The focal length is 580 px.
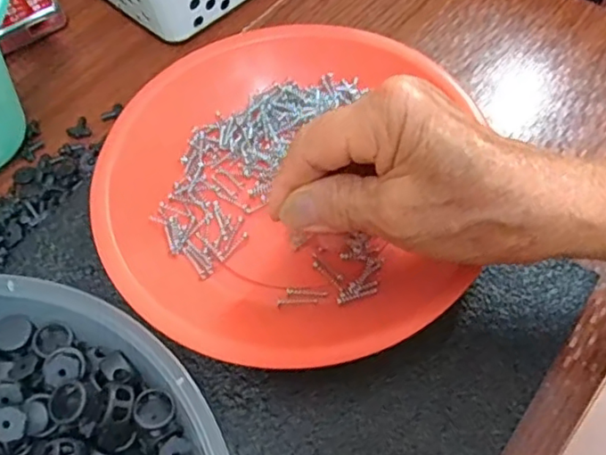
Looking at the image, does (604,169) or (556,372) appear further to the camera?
(556,372)

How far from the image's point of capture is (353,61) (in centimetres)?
32.7

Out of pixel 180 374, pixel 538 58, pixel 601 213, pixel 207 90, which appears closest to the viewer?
pixel 601 213

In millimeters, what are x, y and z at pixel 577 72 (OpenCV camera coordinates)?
(170, -96, 359)

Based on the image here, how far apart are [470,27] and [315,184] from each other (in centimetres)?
19.9

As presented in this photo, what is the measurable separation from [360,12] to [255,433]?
27.8 cm

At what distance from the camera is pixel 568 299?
271 mm

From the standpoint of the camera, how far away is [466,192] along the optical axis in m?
0.205

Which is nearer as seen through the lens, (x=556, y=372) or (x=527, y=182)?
(x=527, y=182)

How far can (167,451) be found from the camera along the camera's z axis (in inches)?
9.41

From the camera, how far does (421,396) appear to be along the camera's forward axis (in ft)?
0.834

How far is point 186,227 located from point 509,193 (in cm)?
16.4

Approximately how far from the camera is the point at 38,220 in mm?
315

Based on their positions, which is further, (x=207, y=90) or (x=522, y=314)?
(x=207, y=90)

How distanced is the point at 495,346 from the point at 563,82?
0.188 metres

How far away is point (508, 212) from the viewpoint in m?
0.204

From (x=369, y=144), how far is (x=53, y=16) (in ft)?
0.934

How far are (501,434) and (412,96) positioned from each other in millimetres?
145

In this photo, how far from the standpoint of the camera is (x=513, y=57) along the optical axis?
0.365 metres

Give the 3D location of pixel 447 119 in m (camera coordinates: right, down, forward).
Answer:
(0.052, -0.039, 0.210)

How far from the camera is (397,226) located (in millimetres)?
212

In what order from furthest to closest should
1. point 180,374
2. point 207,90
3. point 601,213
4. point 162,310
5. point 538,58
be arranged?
point 538,58
point 207,90
point 162,310
point 180,374
point 601,213

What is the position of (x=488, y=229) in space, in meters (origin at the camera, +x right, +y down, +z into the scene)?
(0.066, 0.001, 0.206)
